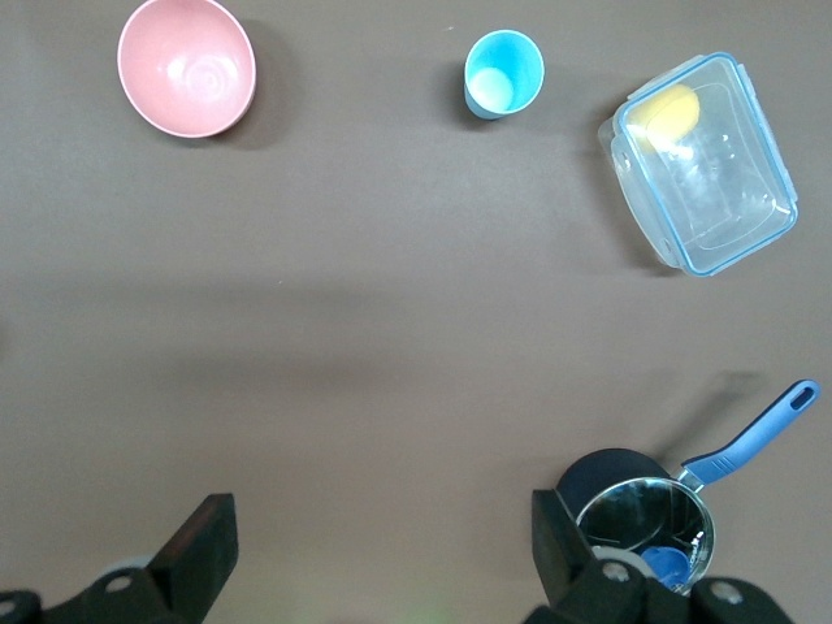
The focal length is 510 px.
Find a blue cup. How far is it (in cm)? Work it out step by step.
Pixel: (503, 64)
Endpoints: (504, 30), (504, 115)
Span in the image = 115 − 30 = 85 px
Actual span ≈ 8.8 cm
Distance = focal length × actual span ÷ span in the image = 510 × 8.8 ÷ 85 = 52.8 cm
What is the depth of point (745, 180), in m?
0.52
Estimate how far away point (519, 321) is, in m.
0.61
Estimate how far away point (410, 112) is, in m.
0.56
